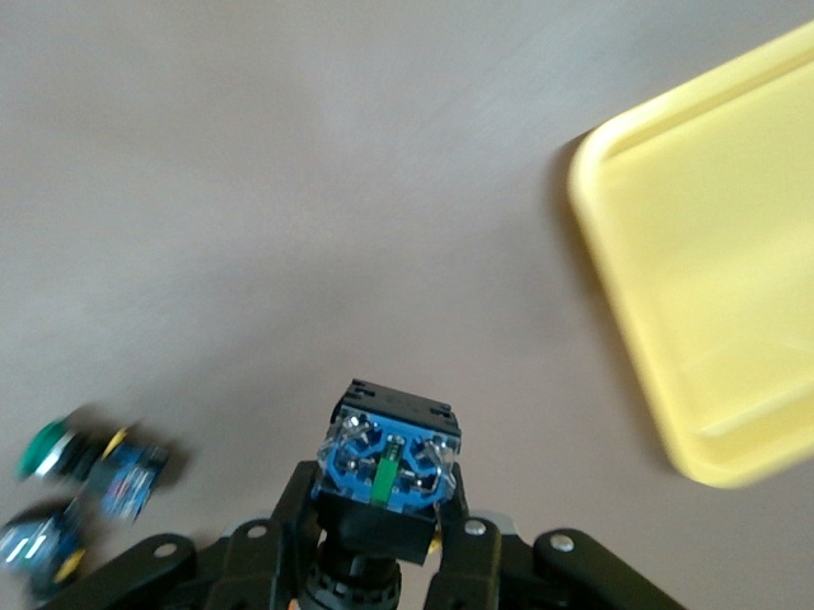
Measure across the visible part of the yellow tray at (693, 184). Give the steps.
Physical size ~ 25.9 cm
Opposite edges: (691, 80), (691, 478)
Size in pixels = 478 - 80 = 398 px
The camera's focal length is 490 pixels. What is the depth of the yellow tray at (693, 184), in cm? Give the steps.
Distance from the camera = focal length * physical size / size in pixels = 490 * 25.9 / 398 = 31.9 cm
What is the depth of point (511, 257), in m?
0.33
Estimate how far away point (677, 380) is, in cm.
35.2
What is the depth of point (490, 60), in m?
0.30
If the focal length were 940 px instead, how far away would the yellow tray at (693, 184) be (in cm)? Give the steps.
Distance from the camera = focal length * physical size / size in pixels = 940 * 25.9 / 398 = 61.2 cm
